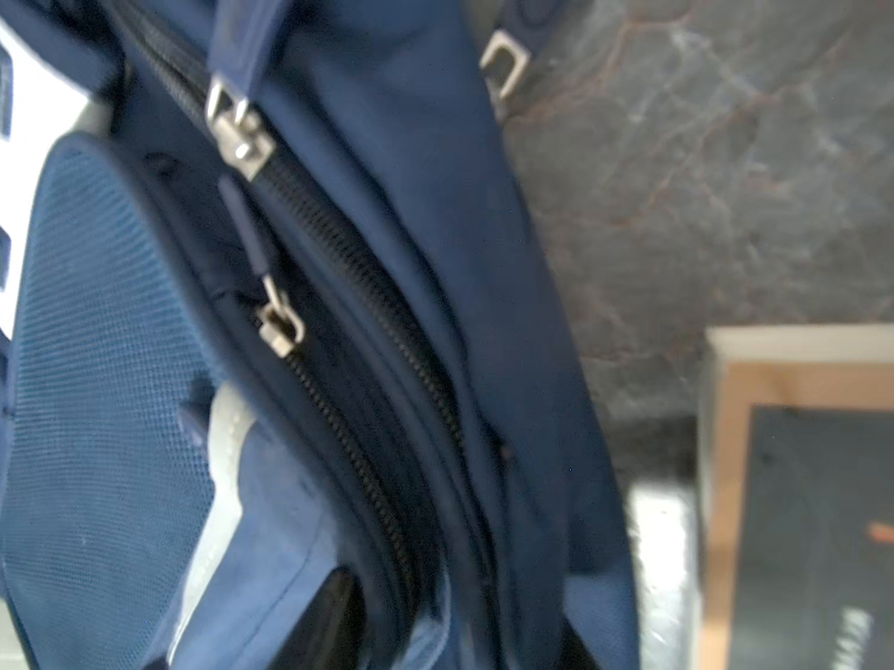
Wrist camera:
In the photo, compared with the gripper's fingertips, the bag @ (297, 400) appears higher.
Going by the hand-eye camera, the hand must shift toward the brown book up.
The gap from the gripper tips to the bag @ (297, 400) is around 0.05m.
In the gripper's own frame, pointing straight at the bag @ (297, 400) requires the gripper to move up.
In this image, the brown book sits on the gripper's right.
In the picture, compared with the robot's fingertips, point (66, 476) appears higher.
